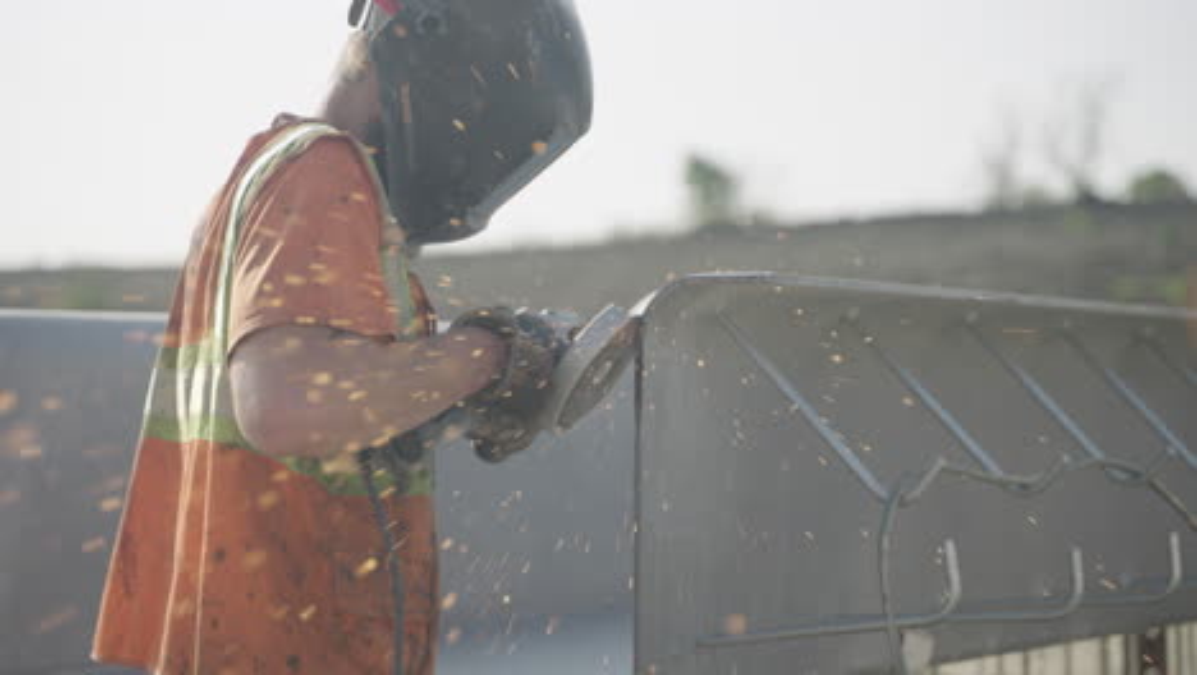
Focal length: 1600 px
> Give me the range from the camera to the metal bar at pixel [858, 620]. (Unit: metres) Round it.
I'd estimate 2.0 m.
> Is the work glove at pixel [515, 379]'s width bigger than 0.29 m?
No.
